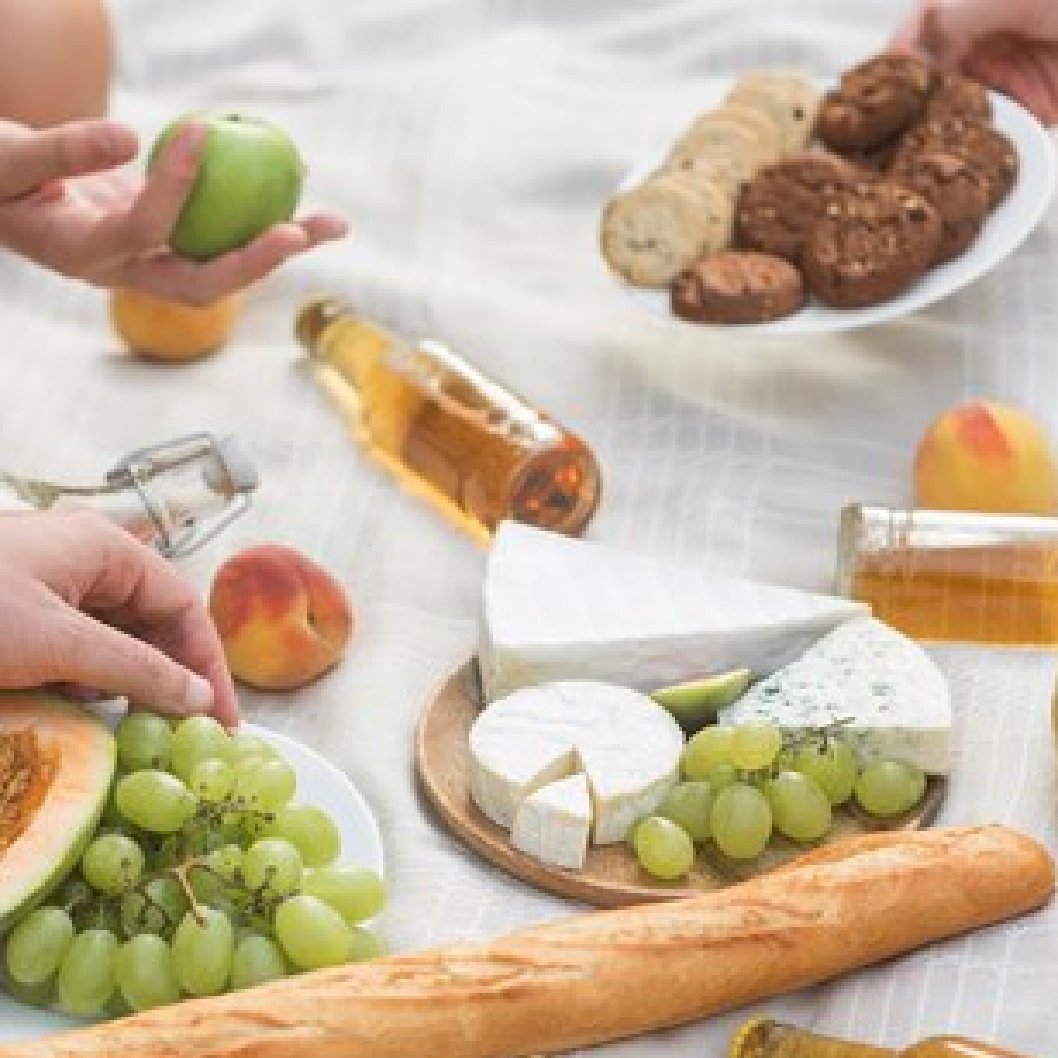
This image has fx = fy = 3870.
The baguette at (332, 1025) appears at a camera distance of 1.563 metres.
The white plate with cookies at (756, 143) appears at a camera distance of 2.080 metres.
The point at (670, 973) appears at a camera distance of 1.598 metres.
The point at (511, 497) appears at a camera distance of 1.940 metres.
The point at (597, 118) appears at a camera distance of 2.283 metres.
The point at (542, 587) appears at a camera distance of 1.819 metres.
